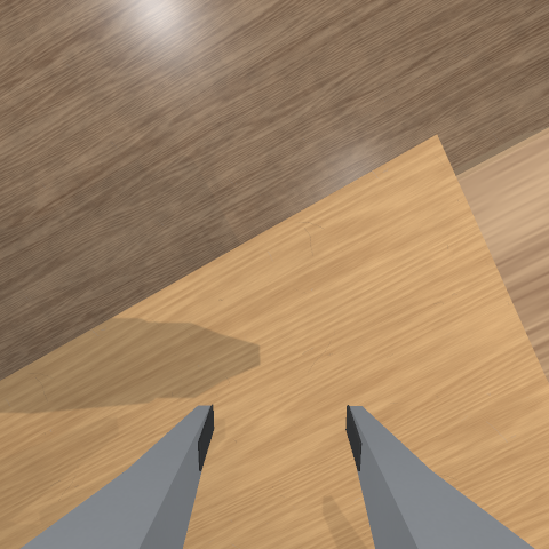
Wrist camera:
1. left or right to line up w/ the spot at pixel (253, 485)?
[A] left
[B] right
A
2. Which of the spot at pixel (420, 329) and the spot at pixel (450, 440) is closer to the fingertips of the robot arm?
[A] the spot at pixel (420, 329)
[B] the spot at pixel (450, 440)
A
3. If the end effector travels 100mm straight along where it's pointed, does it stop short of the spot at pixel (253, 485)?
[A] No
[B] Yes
A
